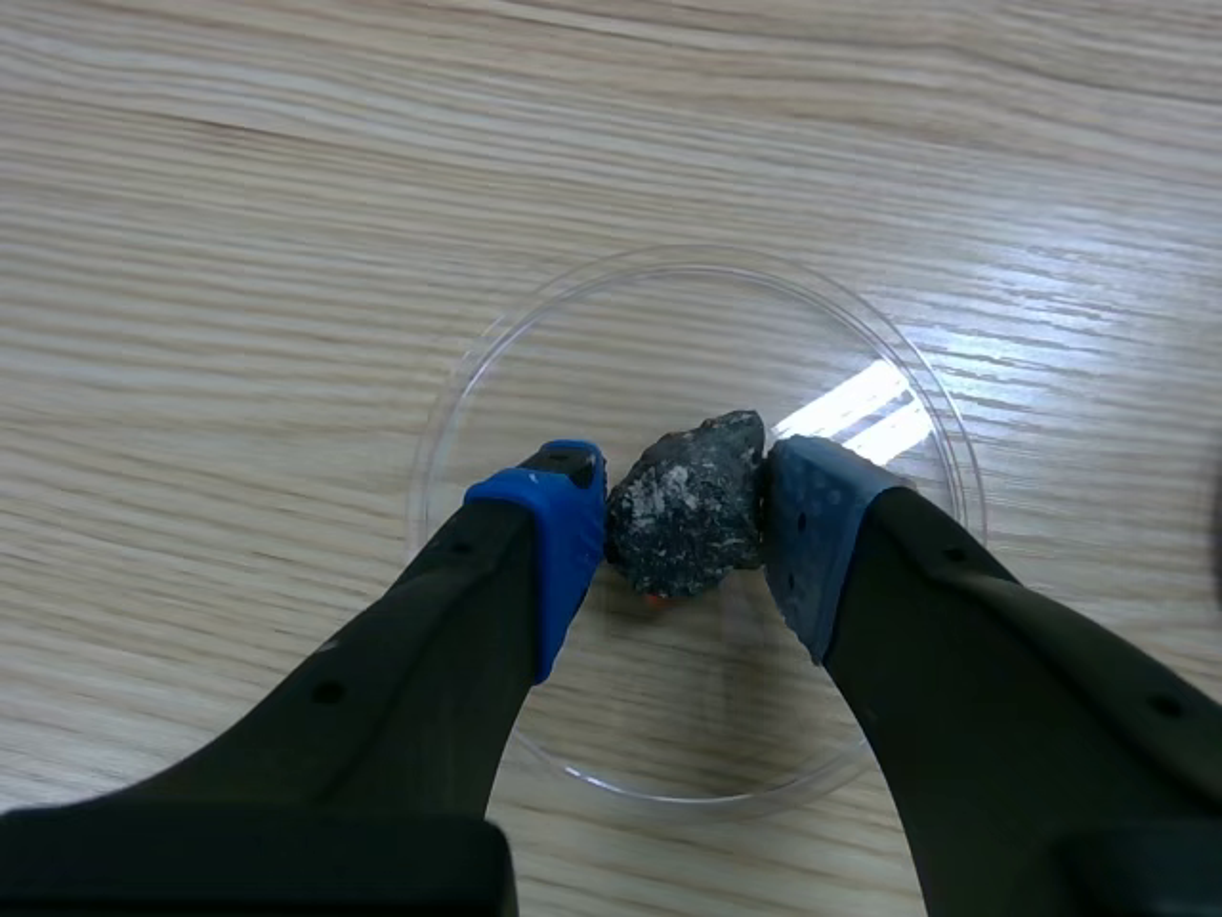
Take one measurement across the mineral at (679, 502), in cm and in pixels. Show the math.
True size: about 2.7 cm
Opposite edges: (609, 500), (758, 505)
Apparent size = sqrt((758 - 609)^2 + (505 - 500)^2) = 149 px
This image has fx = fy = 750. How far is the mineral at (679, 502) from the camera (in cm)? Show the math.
Depth = focal length * true size / apparent size = 750 * 2.7 / 149 = 13.6 cm
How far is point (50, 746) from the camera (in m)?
0.127
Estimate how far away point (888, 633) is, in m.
0.104
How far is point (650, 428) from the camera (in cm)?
13.5
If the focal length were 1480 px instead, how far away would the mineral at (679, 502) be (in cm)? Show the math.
Depth = focal length * true size / apparent size = 1480 * 2.7 / 149 = 26.8 cm
